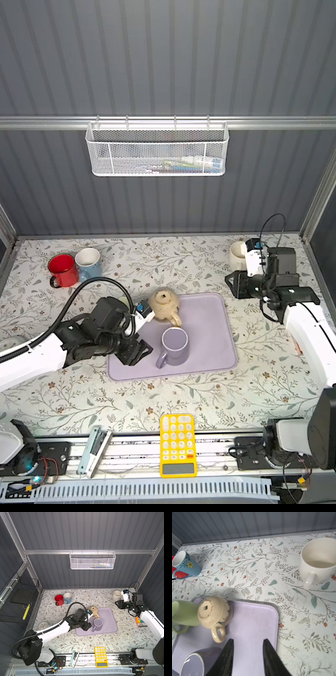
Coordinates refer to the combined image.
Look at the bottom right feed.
Could you estimate how far the white mug at (322,558) is from the fingertips of the gripper?
A) 29.8 centimeters B) 17.1 centimeters
A)
